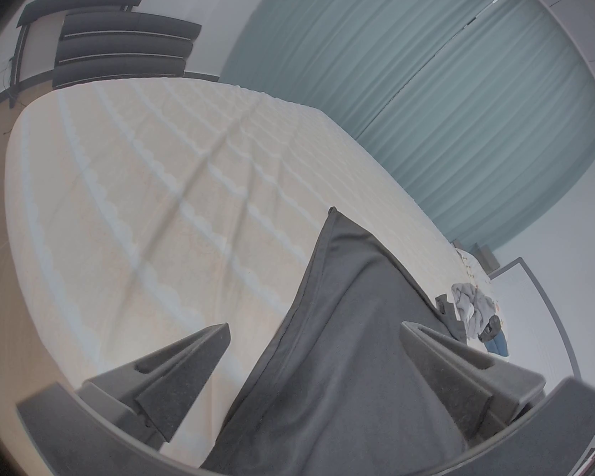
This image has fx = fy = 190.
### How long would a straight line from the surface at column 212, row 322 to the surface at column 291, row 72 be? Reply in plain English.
The vector from the surface at column 212, row 322 to the surface at column 291, row 72 has a length of 2000 mm.

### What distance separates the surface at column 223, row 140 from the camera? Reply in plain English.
The range from the camera to the surface at column 223, row 140 is 293 mm.

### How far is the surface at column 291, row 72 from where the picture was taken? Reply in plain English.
The camera is separated from the surface at column 291, row 72 by 1358 mm.

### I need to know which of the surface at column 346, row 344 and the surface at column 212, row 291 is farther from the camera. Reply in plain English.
Of the surface at column 346, row 344 and the surface at column 212, row 291, the more distant from the viewpoint is the surface at column 346, row 344.

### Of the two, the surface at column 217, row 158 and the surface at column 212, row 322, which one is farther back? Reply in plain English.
Of the surface at column 217, row 158 and the surface at column 212, row 322, the one sitting further away is the surface at column 217, row 158.

